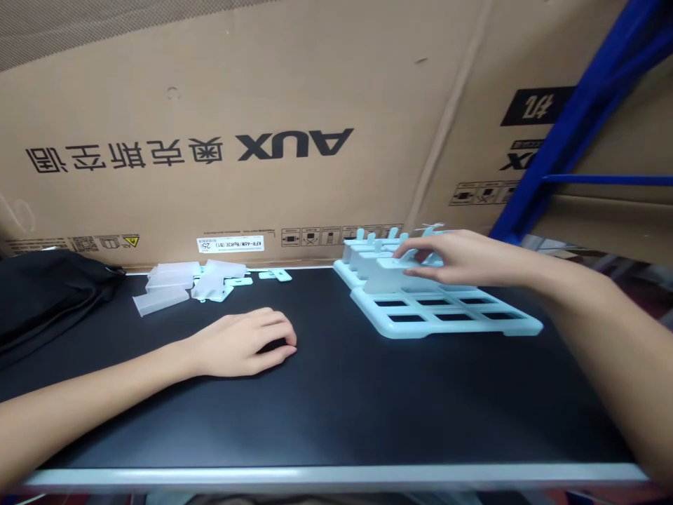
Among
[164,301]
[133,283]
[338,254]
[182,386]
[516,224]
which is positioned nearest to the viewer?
[182,386]

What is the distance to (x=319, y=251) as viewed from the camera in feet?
1.690

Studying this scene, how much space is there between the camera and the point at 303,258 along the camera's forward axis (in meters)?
0.509

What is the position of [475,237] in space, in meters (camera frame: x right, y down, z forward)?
(0.135, -0.020, 0.310)

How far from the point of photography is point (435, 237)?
0.315m

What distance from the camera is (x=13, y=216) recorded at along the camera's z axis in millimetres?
247

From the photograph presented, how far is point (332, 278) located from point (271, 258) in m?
0.138

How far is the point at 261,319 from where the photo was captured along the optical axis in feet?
0.856

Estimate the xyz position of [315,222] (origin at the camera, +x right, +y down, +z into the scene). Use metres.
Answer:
(-0.044, -0.084, 0.487)

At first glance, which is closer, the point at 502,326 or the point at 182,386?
the point at 182,386

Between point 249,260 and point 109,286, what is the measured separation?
0.296 meters

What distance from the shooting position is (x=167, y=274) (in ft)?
1.189

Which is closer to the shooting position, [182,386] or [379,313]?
[182,386]

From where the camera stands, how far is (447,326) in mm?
371

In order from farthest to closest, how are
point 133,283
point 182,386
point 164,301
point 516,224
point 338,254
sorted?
point 516,224
point 338,254
point 133,283
point 164,301
point 182,386

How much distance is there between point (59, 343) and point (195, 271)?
252 millimetres

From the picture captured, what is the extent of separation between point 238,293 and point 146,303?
0.161m

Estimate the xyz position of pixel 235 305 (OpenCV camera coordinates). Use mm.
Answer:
(-167, 125, 355)

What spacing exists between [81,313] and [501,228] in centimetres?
83.7

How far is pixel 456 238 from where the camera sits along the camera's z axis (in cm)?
30.9

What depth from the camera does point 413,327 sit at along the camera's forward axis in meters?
0.358

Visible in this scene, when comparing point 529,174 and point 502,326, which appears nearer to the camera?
point 502,326

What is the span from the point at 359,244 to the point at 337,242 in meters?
0.062
